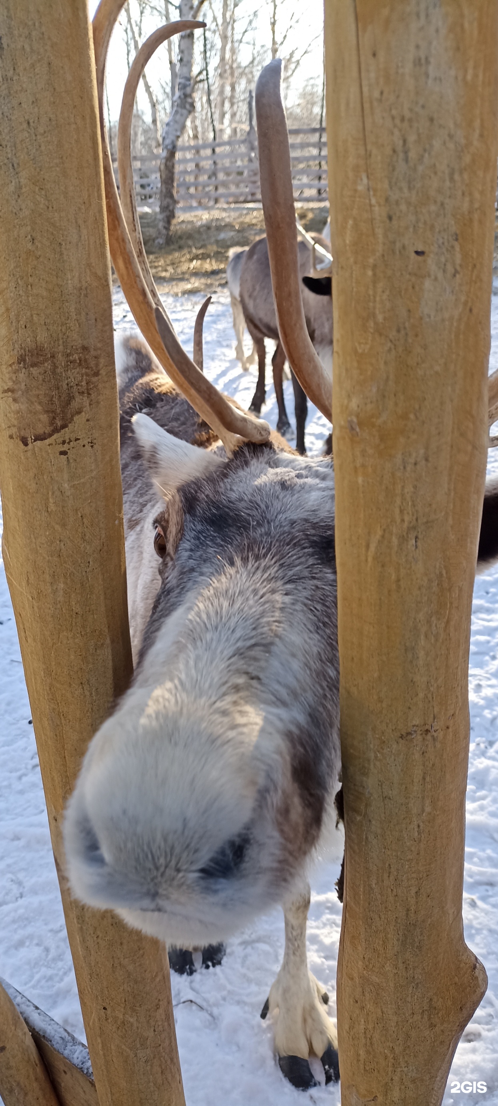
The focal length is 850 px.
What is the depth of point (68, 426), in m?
0.74
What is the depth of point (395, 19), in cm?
55.3
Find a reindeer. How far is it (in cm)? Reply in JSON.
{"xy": [265, 323], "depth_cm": 393.8}
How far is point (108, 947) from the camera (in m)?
0.85
